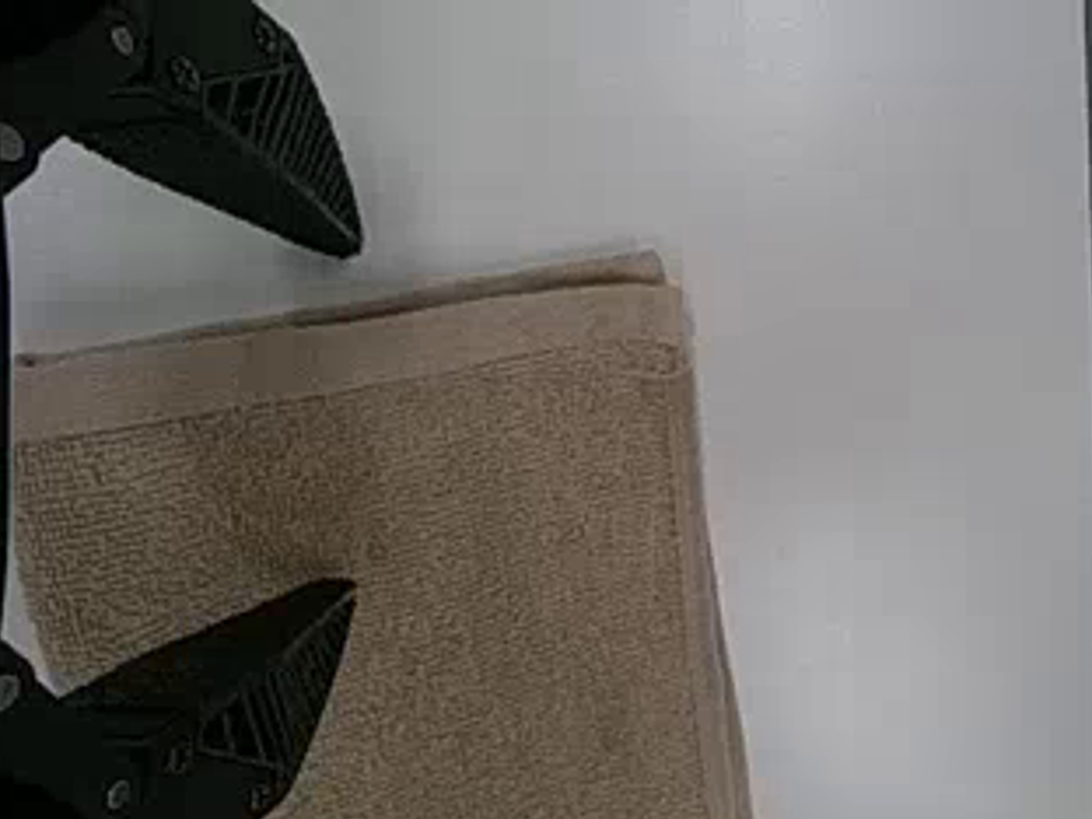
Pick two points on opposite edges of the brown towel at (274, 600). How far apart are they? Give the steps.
Physical span ≈ 16.9 cm
Edge pixels: (38, 631), (705, 546)
Span in the image = √((705 - 38)² + (631 - 546)²) = 672 px
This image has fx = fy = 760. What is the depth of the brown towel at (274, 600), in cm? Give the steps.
Depth = focal length × physical span / span in the image = 760 × 16.9 / 672 = 19.1 cm
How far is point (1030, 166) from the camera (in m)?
0.27
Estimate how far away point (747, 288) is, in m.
0.23
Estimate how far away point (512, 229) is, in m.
0.20
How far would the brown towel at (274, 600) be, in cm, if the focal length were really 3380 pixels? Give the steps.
Depth = focal length × physical span / span in the image = 3380 × 16.9 / 672 = 85.0 cm
